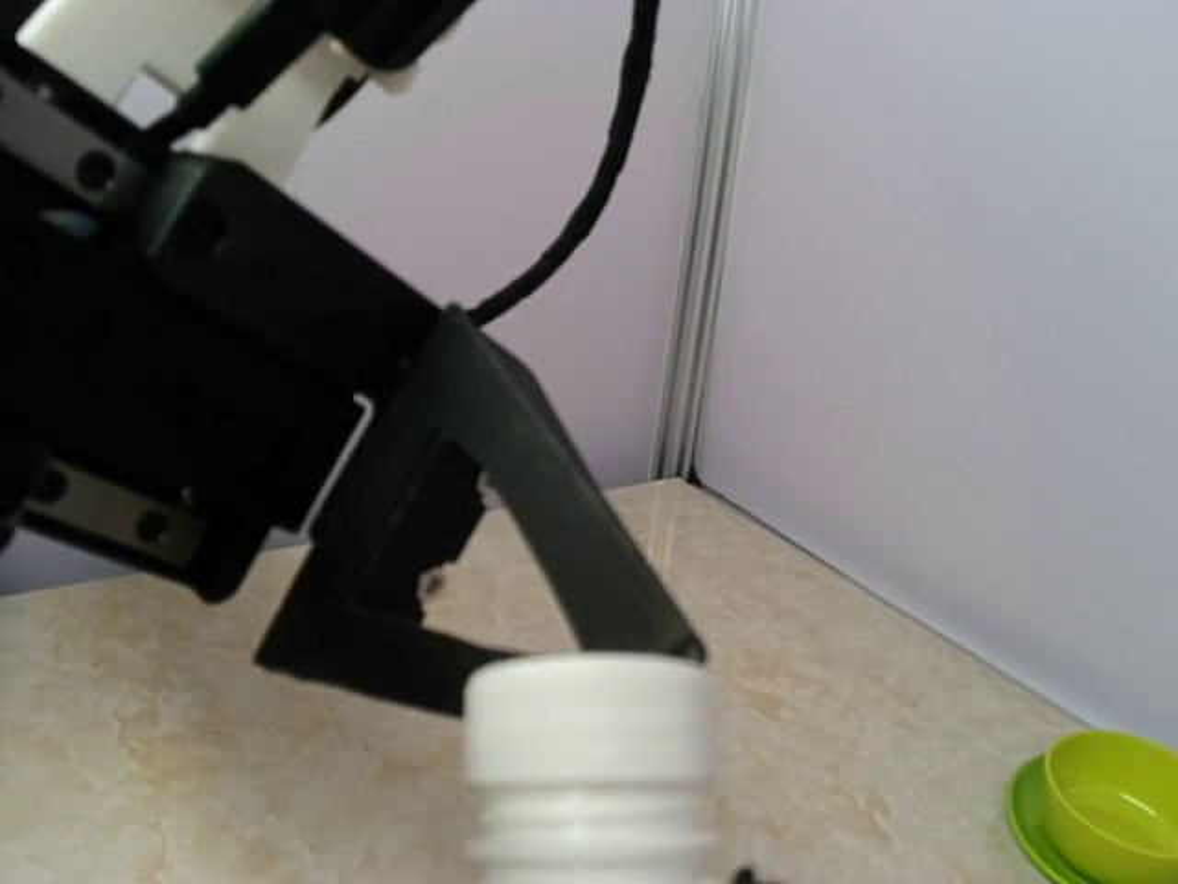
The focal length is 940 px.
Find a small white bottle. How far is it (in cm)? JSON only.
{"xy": [591, 746], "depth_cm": 8.0}
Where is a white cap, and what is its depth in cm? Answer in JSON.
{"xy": [562, 719], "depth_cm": 8.2}
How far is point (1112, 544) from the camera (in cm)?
63.0
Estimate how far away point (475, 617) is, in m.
0.690
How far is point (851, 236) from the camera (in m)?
0.803
